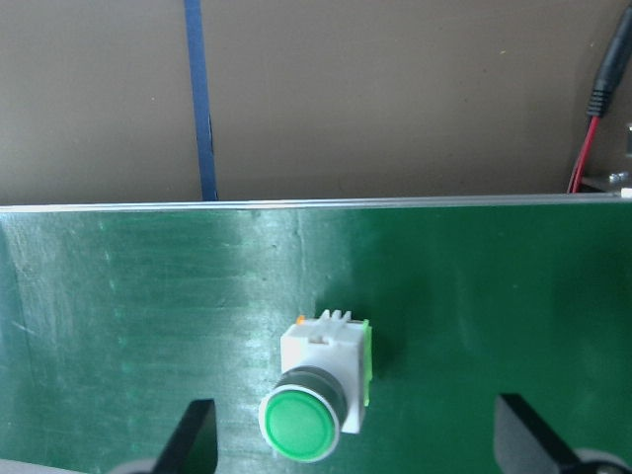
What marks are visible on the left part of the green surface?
Light scratches and scuffs
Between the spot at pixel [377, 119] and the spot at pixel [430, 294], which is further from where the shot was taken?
Given the spot at pixel [430, 294] and the spot at pixel [377, 119], the farther one from the lens is the spot at pixel [377, 119].
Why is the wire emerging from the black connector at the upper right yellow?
The wire emerging from the black connector is red, not yellow.
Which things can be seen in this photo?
A push button, a green surface, a blue strip, a cable, and dark gripper fingers
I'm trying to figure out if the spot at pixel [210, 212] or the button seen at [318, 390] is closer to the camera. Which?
From the camera's viewpoint, the closer of the spot at pixel [210, 212] and the button seen at [318, 390] is the button seen at [318, 390].
